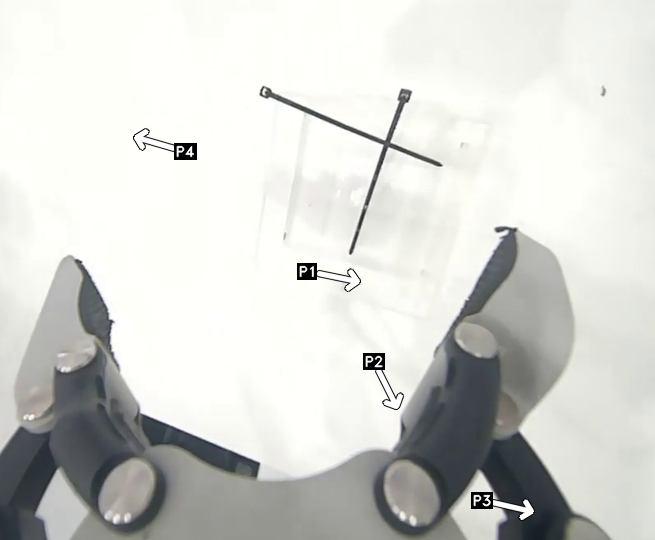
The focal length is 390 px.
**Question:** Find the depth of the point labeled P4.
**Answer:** approx. 0.225 meters

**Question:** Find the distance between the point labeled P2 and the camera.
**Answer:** approx. 0.253 meters

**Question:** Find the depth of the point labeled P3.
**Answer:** approx. 0.080 meters

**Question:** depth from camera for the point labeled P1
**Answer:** approx. 0.229 meters

